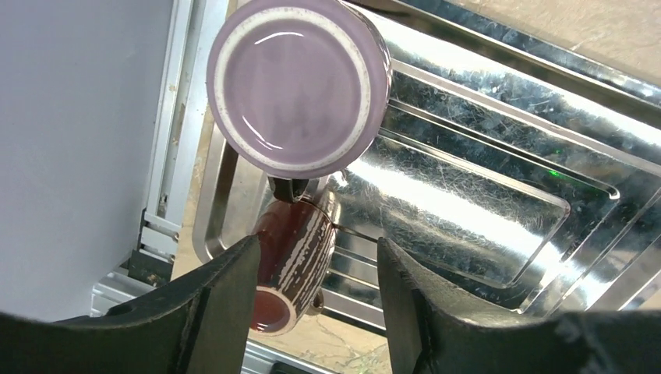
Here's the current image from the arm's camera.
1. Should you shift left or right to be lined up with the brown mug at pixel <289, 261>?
Should be left.
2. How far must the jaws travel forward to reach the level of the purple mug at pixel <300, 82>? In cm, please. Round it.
Around 5 centimeters forward.
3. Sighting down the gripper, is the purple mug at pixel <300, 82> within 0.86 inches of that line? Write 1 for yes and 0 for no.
0
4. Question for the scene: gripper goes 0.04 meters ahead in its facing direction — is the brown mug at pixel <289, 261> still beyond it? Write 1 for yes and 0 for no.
0
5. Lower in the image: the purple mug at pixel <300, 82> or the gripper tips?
In the image, the gripper tips appear lower than the purple mug at pixel <300, 82>.
